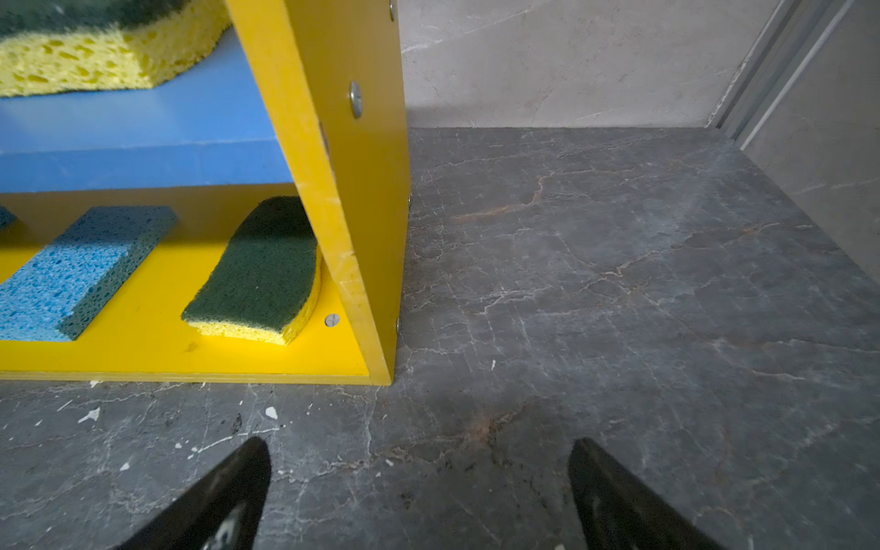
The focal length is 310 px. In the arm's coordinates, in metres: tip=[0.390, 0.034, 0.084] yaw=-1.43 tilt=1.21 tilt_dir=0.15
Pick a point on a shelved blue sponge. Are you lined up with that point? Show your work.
Shelved blue sponge: at (56, 293)
Where the gripper would land if lowered straight down: (424, 499)
Offset right in the image ≈ -0.252 m
Offset up in the image ≈ 0.112 m
Image right, in the arm's axes = (cos(yaw), sin(yaw)) = (cos(-1.43), sin(-1.43)) = (0.140, -0.990)
Image up, in the arm's axes = (-sin(yaw), cos(yaw)) = (0.990, 0.140)
Move = offset right · image right + offset up · image up = -0.252 · (0.140, -0.990) + 0.112 · (0.990, 0.140) = (0.076, 0.265) m
New position = tip + move = (0.390, 0.034) + (0.076, 0.265) = (0.466, 0.299) m
Distance to move = √(0.076² + 0.265²) = 0.276 m
Lined up (within 0.02 m)? 0.276 ≥ 0.02, so no
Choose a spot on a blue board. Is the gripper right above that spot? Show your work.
Blue board: at (188, 132)
Where the gripper would land if lowered straight down: (424, 499)
Offset right in the image ≈ -0.060 m
Offset up in the image ≈ 0.059 m
Image right, in the arm's axes = (cos(yaw), sin(yaw)) = (cos(-1.43), sin(-1.43)) = (0.140, -0.990)
Image up, in the arm's axes = (-sin(yaw), cos(yaw)) = (0.990, 0.140)
Move = offset right · image right + offset up · image up = -0.060 · (0.140, -0.990) + 0.059 · (0.990, 0.140) = (0.050, 0.068) m
New position = tip + move = (0.390, 0.034) + (0.050, 0.068) = (0.440, 0.102) m
Distance to move = √(0.050² + 0.068²) = 0.084 m
Lined up (within 0.02 m)? 0.084 ≥ 0.02, so no
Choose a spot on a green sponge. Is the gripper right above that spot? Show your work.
Green sponge: at (255, 300)
Where the gripper would land if lowered straight down: (424, 499)
Offset right in the image ≈ -0.100 m
Offset up in the image ≈ 0.092 m
Image right, in the arm's axes = (cos(yaw), sin(yaw)) = (cos(-1.43), sin(-1.43)) = (0.140, -0.990)
Image up, in the arm's axes = (-sin(yaw), cos(yaw)) = (0.990, 0.140)
Move = offset right · image right + offset up · image up = -0.100 · (0.140, -0.990) + 0.092 · (0.990, 0.140) = (0.077, 0.112) m
New position = tip + move = (0.390, 0.034) + (0.077, 0.112) = (0.467, 0.146) m
Distance to move = √(0.077² + 0.112²) = 0.136 m
Lined up (within 0.02 m)? 0.136 ≥ 0.02, so no
